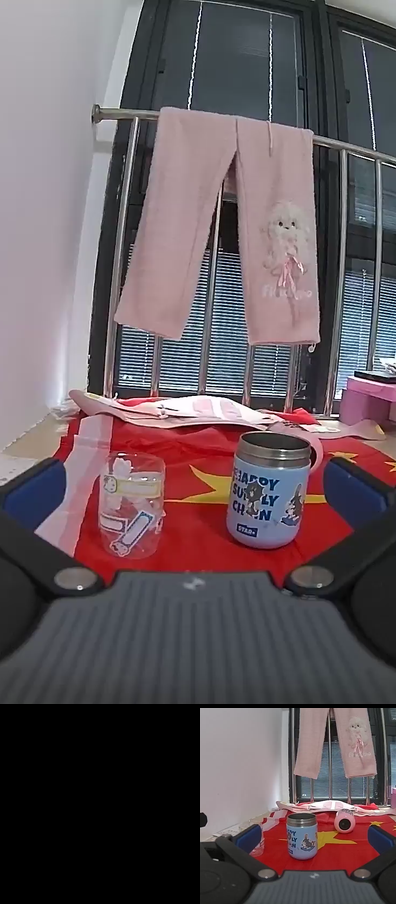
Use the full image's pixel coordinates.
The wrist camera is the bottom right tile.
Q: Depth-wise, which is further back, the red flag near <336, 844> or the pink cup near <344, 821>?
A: The pink cup.
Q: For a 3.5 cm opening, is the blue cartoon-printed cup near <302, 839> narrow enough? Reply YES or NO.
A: NO.
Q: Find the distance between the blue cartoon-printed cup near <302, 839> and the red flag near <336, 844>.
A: Approximately 15.7 cm.
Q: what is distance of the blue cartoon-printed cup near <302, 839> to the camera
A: Approximately 39.1 cm.
